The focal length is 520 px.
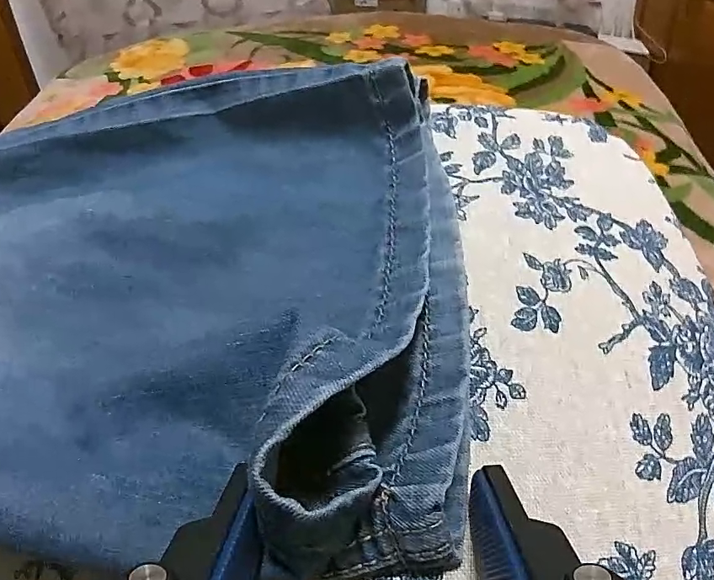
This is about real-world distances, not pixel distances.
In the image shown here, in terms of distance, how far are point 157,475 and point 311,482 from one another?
0.135ft

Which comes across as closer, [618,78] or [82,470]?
[82,470]

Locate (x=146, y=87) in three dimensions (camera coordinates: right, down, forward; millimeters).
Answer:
(-432, -428, 971)

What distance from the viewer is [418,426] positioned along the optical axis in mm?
123

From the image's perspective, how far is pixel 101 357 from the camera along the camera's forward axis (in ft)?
0.464

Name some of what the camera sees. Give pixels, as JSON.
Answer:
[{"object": "blue-flowered bed cover", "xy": [610, 313]}]

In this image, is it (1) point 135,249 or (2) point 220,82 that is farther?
(2) point 220,82

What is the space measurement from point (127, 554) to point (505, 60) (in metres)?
1.054

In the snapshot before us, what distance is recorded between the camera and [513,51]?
3.239 ft

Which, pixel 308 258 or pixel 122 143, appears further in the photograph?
pixel 122 143

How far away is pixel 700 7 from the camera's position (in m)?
1.157

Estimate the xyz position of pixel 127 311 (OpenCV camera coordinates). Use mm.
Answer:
(-71, 6, 153)

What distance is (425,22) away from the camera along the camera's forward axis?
3.703ft

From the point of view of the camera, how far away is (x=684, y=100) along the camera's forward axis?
4.501 feet

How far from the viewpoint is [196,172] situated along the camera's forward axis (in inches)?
7.61

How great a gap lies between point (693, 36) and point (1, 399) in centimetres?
179.7

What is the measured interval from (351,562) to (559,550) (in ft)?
0.177

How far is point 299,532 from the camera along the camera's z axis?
0.100 metres
